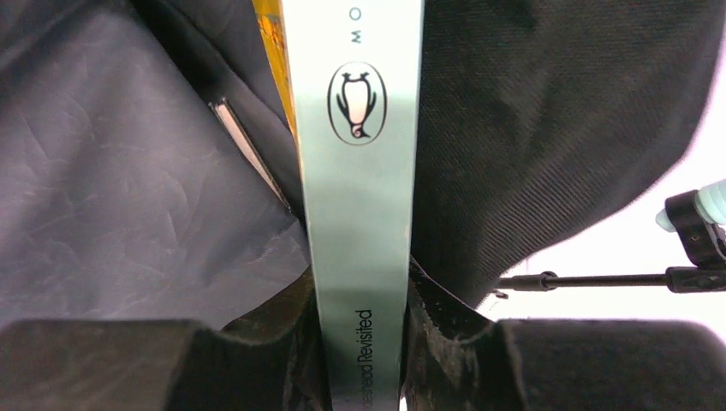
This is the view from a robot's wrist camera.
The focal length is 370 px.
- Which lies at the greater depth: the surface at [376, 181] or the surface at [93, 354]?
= surface at [376, 181]
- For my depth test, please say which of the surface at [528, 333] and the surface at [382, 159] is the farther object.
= surface at [382, 159]
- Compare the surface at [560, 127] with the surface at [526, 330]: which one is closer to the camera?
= surface at [526, 330]
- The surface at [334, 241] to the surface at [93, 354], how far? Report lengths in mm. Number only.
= 48
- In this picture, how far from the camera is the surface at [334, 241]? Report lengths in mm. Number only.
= 76
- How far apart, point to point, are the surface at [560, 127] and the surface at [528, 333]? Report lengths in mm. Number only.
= 114
